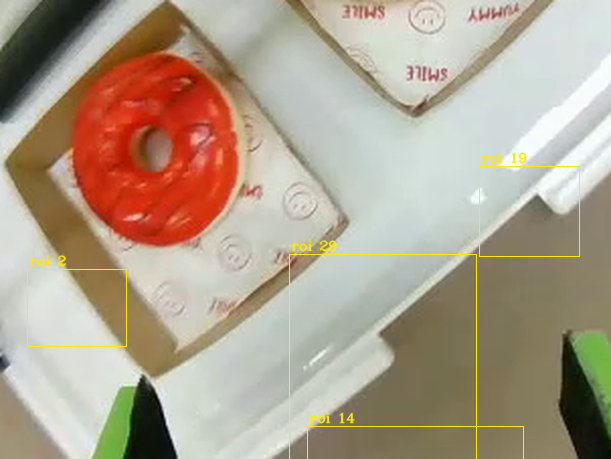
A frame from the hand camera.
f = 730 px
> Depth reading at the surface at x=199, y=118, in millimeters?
331 mm, roughly.
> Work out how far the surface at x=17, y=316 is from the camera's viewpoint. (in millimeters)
The surface at x=17, y=316 sits about 394 mm away.
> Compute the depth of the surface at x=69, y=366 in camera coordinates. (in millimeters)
Its depth is about 395 mm.
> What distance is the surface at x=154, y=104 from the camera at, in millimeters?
Depth: 335 mm.
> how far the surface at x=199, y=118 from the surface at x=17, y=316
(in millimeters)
Close to 166 mm.
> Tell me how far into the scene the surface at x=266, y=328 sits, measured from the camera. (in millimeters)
Around 370 mm.
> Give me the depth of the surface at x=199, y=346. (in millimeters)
Somewhere near 374 mm.
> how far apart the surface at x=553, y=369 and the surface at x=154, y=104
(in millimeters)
About 232 mm apart.
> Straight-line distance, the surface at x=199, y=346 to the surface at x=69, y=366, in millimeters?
About 82 mm, straight-line.
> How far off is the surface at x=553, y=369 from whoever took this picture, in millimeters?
About 346 mm.
